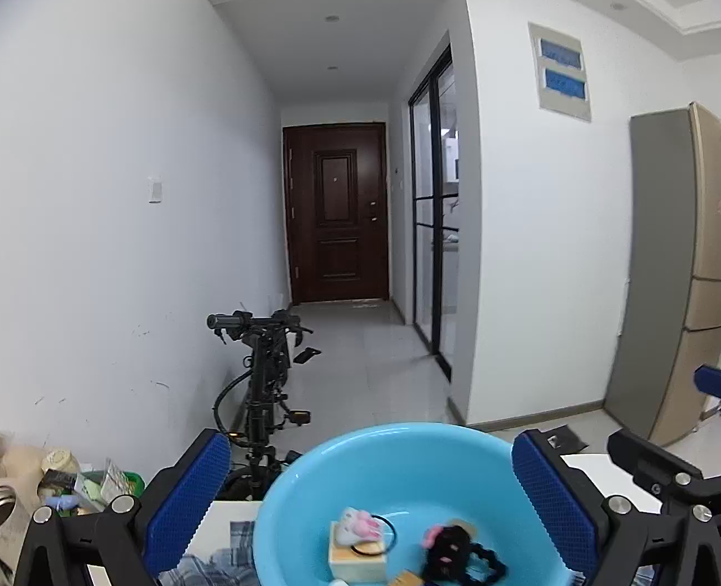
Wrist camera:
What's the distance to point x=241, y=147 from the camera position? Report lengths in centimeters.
Approx. 210.7 cm.
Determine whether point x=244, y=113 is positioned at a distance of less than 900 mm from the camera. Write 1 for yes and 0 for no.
0
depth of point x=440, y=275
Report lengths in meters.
Approx. 2.495 m.
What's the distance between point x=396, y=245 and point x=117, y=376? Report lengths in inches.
Approx. 126.5 in.
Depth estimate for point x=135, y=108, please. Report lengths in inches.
Approx. 32.1 in.
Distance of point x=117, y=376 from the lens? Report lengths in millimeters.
Approx. 766 mm.
